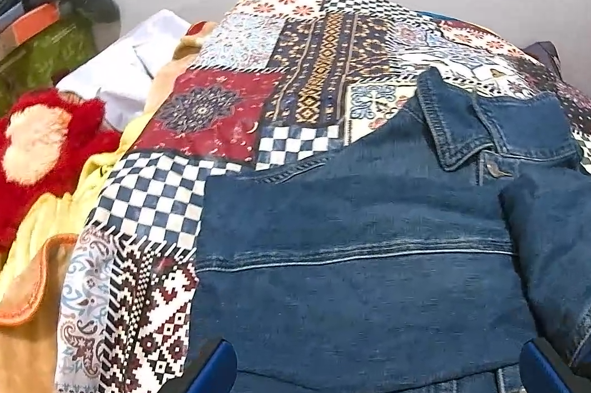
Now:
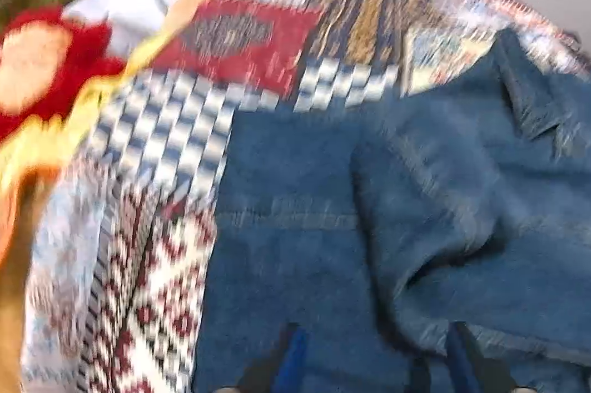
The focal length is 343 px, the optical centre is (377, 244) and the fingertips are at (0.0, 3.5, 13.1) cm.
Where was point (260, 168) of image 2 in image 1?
[225, 229]
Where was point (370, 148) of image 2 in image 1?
[311, 203]
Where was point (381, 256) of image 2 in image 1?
[316, 286]
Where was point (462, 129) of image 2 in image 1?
[387, 173]
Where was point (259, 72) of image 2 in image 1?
[225, 143]
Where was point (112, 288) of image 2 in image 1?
[121, 325]
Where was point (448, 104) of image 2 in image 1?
[377, 152]
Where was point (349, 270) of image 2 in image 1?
[293, 298]
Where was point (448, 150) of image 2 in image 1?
[372, 195]
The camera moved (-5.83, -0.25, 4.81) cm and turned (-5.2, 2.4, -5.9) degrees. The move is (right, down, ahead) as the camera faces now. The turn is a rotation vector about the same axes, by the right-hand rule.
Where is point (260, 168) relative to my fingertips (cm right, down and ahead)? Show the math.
Same point in image 1: (225, 229)
Lens distortion: too large to triangulate
Depth ≈ 21.7 cm
Right of the camera ≈ -7.9 cm
Down from the camera ≈ -5.1 cm
Offset = (right, down, depth) − fingertips = (-7.9, -5.1, 21.7) − (0.0, 3.5, 13.1) = (-7.9, -8.6, 8.6) cm
Would closing now pinch that exact spot? no
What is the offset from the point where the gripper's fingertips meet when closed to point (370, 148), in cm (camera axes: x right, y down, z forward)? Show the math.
Same point in image 1: (311, 203)
Lens distortion: small
Without the rotation = (311, 203) rotated by (5.2, -2.4, 5.9) degrees = (301, 163)
Disparity in x = 301 − 370 = -69 px
Pixels from centre = 301 − 377 = -76 px
Depth = (focal length × move right − pixels from centre × move ahead) / disparity = (343 × (-5.83) − (-76) × 4.81) / (-69) = (-1999.69 − (-365.56)) / (-69) = -1634.13 / (-69) = 23.7 cm
Right of the camera ≈ -0.5 cm
Down from the camera ≈ -6.8 cm
Offset = (right, down, depth) − fingertips = (-0.5, -6.8, 23.7) − (0.0, 3.5, 13.1) = (-0.5, -10.3, 10.6) cm
Would closing now pinch that exact spot? no
